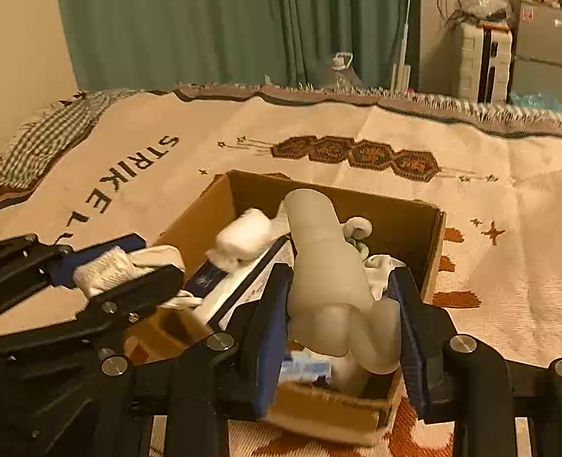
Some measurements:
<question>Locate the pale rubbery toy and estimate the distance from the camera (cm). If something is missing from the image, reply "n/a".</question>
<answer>[333, 285], 11 centimeters</answer>
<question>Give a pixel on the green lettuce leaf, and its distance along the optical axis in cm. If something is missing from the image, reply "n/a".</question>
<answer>n/a</answer>
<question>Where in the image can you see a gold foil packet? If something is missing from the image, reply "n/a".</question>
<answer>n/a</answer>
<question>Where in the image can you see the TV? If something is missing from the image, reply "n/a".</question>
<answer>n/a</answer>
